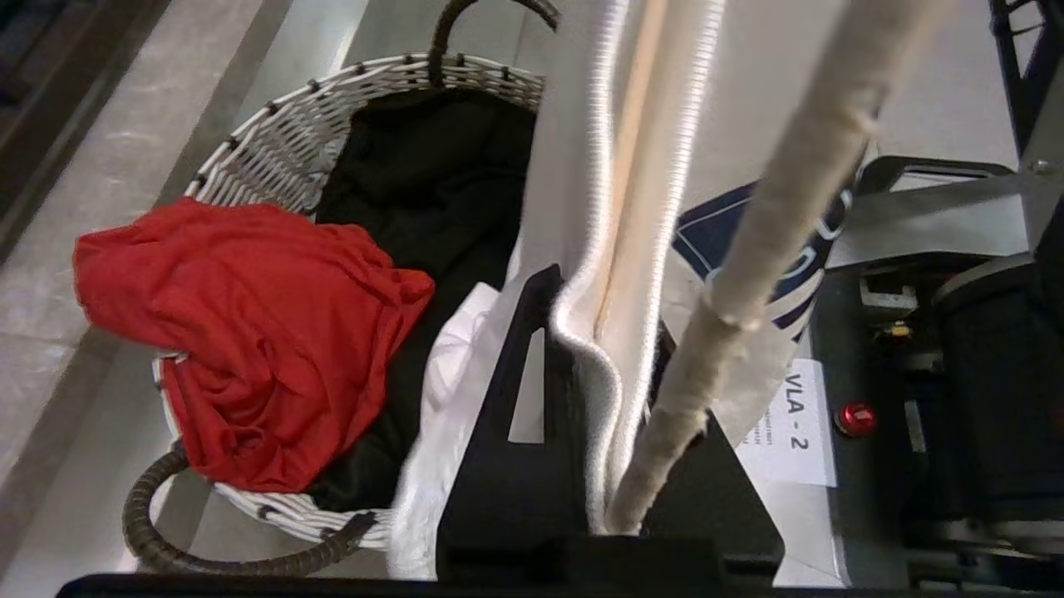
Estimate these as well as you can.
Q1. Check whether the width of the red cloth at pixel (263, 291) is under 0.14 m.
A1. no

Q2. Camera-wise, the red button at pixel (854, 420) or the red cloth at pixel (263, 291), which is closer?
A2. the red cloth

